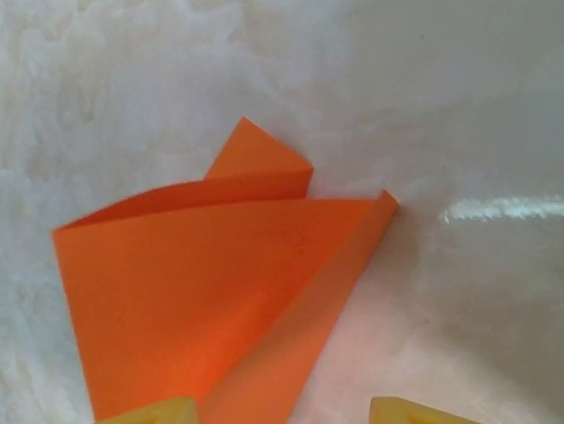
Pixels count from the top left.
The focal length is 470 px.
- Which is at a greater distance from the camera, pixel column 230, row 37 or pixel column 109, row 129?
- Pixel column 109, row 129
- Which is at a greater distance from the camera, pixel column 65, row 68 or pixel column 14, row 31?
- Pixel column 14, row 31
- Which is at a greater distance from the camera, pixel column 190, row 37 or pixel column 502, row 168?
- Pixel column 190, row 37
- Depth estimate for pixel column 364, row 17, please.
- 11.2 cm
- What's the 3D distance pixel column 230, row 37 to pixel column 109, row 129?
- 7.7 cm
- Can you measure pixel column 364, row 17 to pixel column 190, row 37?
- 6.5 cm
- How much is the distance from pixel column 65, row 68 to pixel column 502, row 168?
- 19.2 cm
